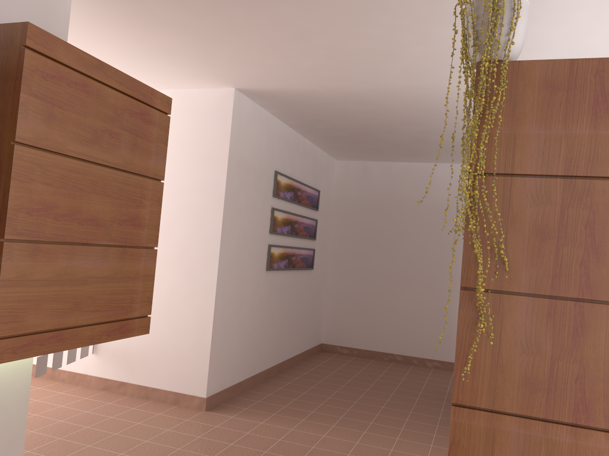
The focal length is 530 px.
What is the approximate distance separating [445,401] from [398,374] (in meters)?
0.99

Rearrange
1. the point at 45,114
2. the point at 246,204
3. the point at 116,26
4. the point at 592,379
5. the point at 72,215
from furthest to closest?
1. the point at 246,204
2. the point at 116,26
3. the point at 72,215
4. the point at 45,114
5. the point at 592,379

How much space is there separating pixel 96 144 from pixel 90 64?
12.7 inches

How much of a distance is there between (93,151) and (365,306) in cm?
497

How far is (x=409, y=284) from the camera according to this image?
6.53 metres

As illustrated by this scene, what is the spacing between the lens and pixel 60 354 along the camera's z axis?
3.82 m

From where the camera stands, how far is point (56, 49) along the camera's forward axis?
6.46 ft

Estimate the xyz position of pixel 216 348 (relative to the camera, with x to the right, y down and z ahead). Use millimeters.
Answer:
(-688, 939, 4111)

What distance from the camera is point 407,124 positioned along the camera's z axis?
4790 mm

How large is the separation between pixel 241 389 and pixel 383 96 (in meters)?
2.73

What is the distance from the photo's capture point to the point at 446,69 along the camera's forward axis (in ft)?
10.9

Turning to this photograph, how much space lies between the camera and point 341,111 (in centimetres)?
454

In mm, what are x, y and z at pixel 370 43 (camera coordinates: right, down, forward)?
(379, -1059, 3016)

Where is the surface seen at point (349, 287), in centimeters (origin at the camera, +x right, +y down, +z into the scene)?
(58, 77, 677)

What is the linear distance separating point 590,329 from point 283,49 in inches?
92.0

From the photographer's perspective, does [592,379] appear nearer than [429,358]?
Yes

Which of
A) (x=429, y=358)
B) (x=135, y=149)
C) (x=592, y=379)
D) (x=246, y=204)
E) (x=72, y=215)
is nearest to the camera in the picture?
(x=592, y=379)

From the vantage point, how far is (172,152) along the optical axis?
4259 mm

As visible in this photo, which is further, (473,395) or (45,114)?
(45,114)

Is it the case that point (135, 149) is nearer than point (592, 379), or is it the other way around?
point (592, 379)

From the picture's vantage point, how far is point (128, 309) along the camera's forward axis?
8.13ft

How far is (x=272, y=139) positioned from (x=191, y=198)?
42.7 inches

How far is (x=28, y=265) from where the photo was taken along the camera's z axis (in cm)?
192
